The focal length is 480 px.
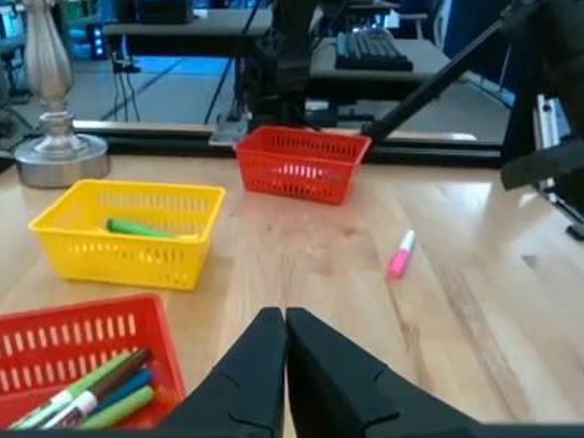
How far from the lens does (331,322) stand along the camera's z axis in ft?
1.28

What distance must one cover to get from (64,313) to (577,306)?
1.358 ft

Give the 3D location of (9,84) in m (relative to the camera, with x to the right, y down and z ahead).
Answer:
(-2.293, -1.097, 3.656)

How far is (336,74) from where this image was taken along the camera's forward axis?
1026mm

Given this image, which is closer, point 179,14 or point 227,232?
point 227,232

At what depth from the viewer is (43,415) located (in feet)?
0.82

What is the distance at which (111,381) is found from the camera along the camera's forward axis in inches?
11.01

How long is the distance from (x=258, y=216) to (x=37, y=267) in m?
0.24

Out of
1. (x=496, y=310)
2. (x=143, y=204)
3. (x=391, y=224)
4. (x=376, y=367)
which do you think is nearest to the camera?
(x=376, y=367)

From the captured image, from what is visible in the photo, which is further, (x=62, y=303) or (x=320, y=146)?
(x=320, y=146)

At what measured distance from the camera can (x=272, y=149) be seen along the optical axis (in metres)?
0.67

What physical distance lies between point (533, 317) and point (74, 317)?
0.36 meters

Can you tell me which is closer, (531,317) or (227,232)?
(531,317)

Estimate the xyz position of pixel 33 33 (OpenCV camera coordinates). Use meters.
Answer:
(-0.317, -0.228, 0.556)

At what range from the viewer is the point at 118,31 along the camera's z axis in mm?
1062

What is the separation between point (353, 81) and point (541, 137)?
0.44m

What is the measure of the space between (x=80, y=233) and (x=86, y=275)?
0.05 m

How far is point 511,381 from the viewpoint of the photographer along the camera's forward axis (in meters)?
0.35

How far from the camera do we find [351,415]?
2.42 inches

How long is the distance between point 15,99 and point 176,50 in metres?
3.27

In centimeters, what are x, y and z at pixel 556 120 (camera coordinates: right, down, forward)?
(34.8, -13.0, 68.5)

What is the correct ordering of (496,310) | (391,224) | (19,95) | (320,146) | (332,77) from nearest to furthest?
1. (496,310)
2. (391,224)
3. (320,146)
4. (332,77)
5. (19,95)

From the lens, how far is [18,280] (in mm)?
406
